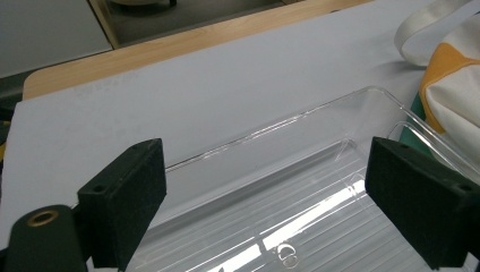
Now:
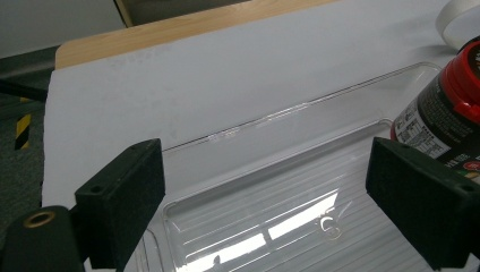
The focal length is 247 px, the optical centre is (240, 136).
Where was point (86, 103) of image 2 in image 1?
[50, 135]
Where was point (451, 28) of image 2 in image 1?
[409, 45]
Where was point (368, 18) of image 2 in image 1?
[334, 36]
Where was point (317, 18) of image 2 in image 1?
[284, 38]
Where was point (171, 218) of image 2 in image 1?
hidden
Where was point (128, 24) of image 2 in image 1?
[114, 44]
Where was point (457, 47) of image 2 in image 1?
[417, 62]
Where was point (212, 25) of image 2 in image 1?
[182, 48]
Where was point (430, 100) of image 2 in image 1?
moved
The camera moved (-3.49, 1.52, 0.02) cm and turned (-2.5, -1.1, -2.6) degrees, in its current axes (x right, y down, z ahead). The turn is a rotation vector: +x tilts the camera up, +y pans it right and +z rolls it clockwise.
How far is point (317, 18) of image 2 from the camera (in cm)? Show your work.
In image 1: (284, 38)
Lens distortion: small
With the camera's turn undone = (284, 38) rotated by (2.5, 1.1, 2.6) degrees = (295, 27)
Shift in x = 295 - 317 = -22 px
Pixels from centre = 295 - 240 = 55 px
Depth = (focal length * move right - pixels from centre * move ahead) / shift = (247 * (-3.49) - 55 * 0.02) / (-22) = (-862.03 - 1.1) / (-22) = -863.13 / (-22) = 39.2 cm
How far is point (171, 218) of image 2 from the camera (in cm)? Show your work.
In image 1: hidden, so can't triangulate
Depth by eye: about 21.1 cm
